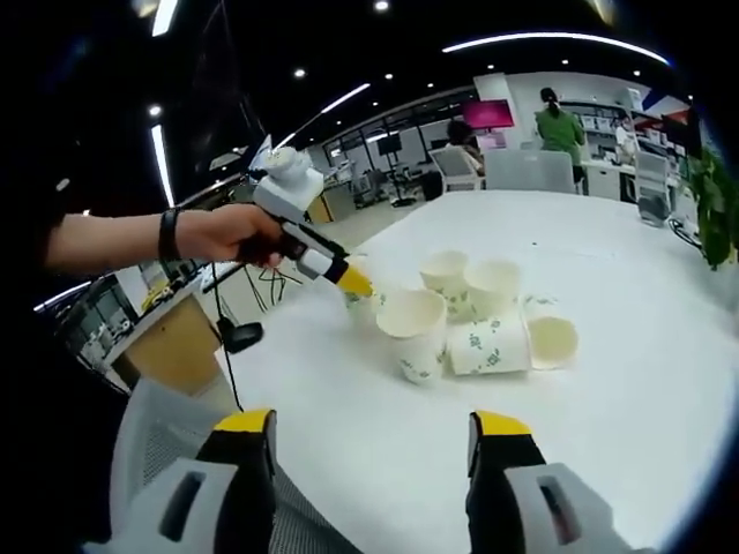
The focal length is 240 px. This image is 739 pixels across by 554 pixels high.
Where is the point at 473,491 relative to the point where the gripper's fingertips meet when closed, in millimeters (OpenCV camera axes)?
(24, 12, -69)

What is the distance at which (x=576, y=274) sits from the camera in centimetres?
31.7

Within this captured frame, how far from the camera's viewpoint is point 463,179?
5.935 ft

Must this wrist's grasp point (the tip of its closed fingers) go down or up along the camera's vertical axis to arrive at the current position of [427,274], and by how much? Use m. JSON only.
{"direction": "up", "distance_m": 0.086}

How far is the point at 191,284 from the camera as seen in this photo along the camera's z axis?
140.9 centimetres

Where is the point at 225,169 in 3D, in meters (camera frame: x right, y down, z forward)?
(-3.293, -2.910, 4.200)

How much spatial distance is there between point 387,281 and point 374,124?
583.5 cm

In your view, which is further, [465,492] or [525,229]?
[525,229]

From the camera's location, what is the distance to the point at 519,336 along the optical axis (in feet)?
0.662

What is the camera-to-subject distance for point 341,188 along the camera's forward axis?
4603mm

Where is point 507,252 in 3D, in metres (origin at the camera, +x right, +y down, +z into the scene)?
(0.290, -0.096, 0.452)

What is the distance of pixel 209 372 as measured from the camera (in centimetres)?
153.9

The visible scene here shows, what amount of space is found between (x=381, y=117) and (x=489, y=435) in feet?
19.823

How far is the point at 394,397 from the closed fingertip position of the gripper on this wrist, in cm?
15.1

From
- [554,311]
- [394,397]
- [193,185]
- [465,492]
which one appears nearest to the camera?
[465,492]

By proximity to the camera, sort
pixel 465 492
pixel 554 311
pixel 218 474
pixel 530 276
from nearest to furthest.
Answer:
pixel 218 474 → pixel 465 492 → pixel 554 311 → pixel 530 276

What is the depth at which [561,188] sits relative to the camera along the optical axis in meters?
0.718

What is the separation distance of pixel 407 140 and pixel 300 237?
18.780ft

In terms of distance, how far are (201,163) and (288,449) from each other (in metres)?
5.472

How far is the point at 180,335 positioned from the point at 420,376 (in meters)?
1.825

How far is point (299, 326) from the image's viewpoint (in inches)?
18.20

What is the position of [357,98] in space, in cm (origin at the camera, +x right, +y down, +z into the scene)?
(-29.9, -435.4, 397.7)

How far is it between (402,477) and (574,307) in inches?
12.75

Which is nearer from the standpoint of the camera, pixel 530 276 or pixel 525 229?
pixel 530 276

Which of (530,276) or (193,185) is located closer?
(530,276)

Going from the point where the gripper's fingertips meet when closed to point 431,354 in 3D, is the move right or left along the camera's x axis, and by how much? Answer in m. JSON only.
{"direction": "right", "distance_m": 0.050}

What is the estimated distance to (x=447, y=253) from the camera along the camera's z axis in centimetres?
34.4
